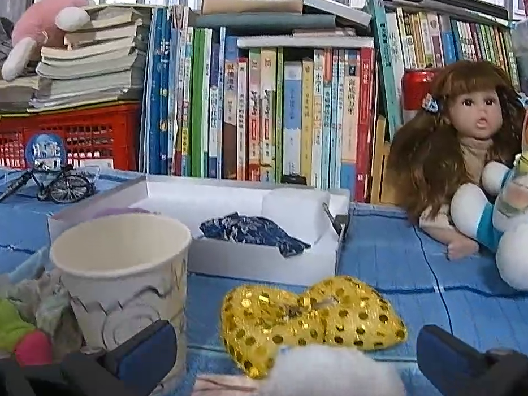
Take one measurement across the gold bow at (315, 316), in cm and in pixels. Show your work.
Real span ≈ 10.4 cm
Edges: (221, 339), (386, 300)
Span in the image = √((386 - 221)² + (339 - 300)²) = 170 px
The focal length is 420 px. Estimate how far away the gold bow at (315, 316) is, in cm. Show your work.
Distance from the camera = focal length × real span / span in the image = 420 × 10.4 / 170 = 25.7 cm
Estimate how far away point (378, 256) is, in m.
0.418
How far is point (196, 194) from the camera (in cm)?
56.0
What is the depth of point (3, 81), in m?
0.549
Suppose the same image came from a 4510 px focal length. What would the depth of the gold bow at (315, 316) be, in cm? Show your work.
Distance from the camera = focal length × real span / span in the image = 4510 × 10.4 / 170 = 275.9 cm
